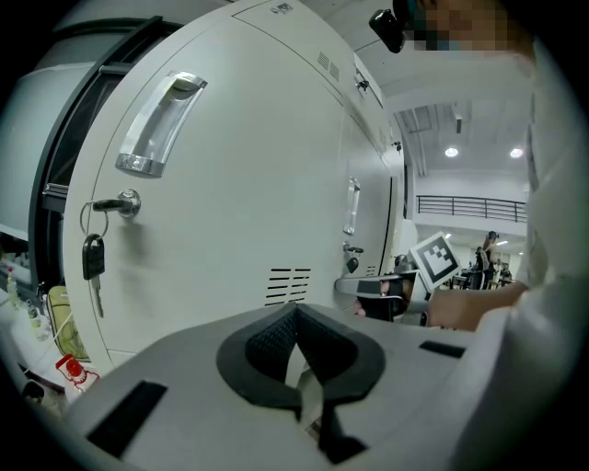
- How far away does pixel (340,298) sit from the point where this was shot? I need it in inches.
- 10.2 inches
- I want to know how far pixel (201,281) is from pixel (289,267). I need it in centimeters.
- 9.9 centimeters
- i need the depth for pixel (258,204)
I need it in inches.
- 5.3 inches
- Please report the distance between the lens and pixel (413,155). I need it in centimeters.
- 427.6 centimeters
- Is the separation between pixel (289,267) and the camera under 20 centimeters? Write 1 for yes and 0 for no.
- 1
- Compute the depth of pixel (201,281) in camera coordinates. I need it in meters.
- 0.108 meters
